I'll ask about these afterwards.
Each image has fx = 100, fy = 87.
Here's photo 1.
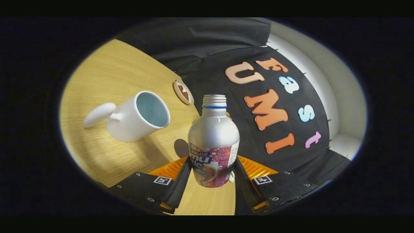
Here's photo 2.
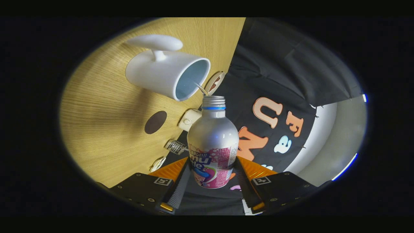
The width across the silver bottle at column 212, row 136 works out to 2.4 inches.
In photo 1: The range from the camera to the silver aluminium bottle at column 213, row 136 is 4.2 inches.
